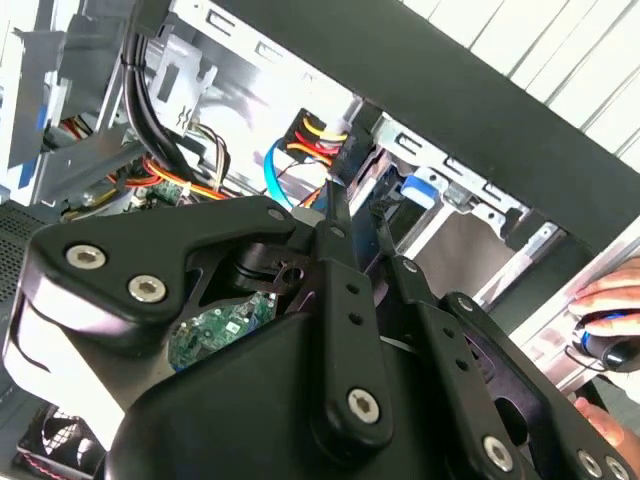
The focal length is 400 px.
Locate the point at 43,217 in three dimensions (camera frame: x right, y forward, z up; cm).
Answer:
(-24.9, 35.4, 1.8)

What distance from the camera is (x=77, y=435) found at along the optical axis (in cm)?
35.7

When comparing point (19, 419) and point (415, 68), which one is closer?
point (415, 68)

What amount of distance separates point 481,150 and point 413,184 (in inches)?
1.36

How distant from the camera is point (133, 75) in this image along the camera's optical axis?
0.654 ft

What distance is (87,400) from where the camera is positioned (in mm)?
68

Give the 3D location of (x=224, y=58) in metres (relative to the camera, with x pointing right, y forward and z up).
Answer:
(-0.077, 0.320, 0.146)

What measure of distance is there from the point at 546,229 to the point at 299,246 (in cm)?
13.2

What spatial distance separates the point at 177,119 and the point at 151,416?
0.883 ft

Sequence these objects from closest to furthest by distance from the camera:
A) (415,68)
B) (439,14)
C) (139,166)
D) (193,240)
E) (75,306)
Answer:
(75,306)
(193,240)
(415,68)
(439,14)
(139,166)

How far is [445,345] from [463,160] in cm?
10.5

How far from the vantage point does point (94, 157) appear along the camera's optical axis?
0.253 meters

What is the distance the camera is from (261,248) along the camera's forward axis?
109mm

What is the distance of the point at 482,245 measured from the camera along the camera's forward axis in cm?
25.3

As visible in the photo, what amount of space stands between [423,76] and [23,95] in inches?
6.35

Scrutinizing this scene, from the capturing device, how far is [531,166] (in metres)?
0.168

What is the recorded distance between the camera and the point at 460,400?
0.073m

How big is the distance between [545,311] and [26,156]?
0.447 meters

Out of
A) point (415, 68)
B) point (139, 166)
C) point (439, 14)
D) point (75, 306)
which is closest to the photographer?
point (75, 306)

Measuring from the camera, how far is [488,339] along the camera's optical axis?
10.7 cm

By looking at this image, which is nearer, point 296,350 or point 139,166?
point 296,350

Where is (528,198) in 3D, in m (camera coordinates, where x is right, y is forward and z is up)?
(0.093, 0.174, 0.017)

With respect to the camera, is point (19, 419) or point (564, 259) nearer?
point (564, 259)
